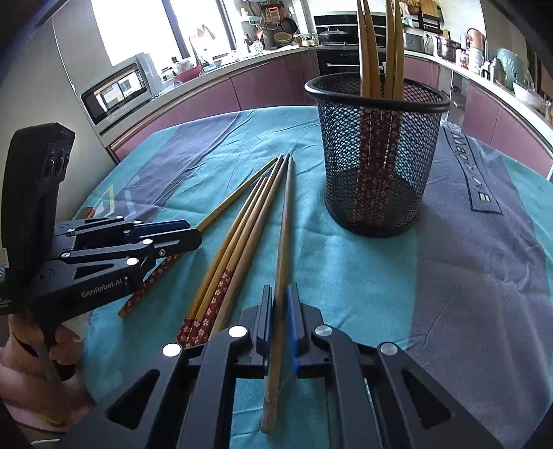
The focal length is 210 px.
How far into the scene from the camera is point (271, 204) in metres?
0.180

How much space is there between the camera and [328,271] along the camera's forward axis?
13.3 cm

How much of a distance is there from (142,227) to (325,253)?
14.5cm

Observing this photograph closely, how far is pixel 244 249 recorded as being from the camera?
153 millimetres

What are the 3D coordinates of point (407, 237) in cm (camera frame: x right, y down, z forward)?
(9.4, -0.1, 13.4)

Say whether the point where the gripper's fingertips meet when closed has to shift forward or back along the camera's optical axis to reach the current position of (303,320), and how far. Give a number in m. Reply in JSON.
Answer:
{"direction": "back", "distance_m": 0.044}

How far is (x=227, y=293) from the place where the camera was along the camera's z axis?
133 millimetres

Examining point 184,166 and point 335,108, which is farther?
point 184,166

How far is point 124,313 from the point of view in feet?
0.459

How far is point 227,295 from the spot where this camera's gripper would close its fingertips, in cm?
3.4

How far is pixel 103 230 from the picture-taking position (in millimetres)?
128

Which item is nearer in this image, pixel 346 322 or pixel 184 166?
pixel 346 322

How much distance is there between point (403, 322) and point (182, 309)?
0.146 meters

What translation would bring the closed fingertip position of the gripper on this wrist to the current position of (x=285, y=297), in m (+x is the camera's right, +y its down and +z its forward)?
(0.003, -0.001, -0.003)

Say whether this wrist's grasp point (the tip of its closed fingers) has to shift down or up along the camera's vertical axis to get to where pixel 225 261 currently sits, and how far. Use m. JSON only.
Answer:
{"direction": "up", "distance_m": 0.020}

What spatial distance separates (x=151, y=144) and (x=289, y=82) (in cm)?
156.6

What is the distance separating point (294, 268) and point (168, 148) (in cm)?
34.9

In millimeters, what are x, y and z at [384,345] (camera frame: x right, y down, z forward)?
(39, 39, 64)

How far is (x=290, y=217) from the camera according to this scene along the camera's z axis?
0.168 metres

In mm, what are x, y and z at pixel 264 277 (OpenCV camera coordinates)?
(-9, 26, 141)

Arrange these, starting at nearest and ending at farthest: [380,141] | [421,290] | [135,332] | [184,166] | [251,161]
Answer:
[380,141], [421,290], [135,332], [251,161], [184,166]

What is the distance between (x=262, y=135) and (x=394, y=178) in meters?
0.217

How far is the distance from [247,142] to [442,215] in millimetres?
248

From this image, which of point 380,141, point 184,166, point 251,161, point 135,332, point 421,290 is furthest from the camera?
point 184,166

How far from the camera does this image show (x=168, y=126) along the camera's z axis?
25.94 inches

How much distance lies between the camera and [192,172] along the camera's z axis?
0.818 ft
